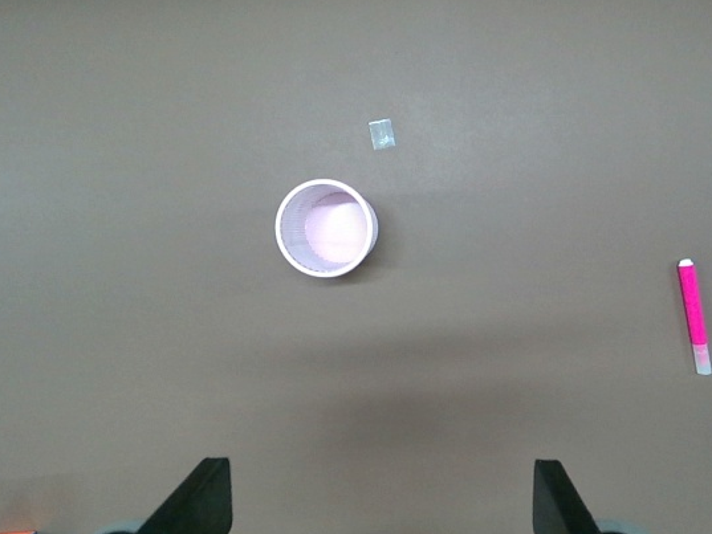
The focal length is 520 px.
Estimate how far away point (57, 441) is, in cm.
59.1
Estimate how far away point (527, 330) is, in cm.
57.3
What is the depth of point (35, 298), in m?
0.567
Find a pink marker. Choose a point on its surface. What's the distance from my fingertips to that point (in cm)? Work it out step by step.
Where the fingertips would meet: at (384, 471), depth ≈ 16.4 cm
Pink marker: at (687, 274), depth ≈ 55.9 cm
Ahead = object depth - fingertip depth = 55.9 - 16.4 = 39.5 cm
Right of the fingertips ≈ 30.7 cm
Down from the fingertips ≈ -6.5 cm
Distance = sqrt(ahead^2 + right^2 + down^2) = sqrt(39.5^2 + 30.7^2 + (-6.5)^2) = 50.4 cm
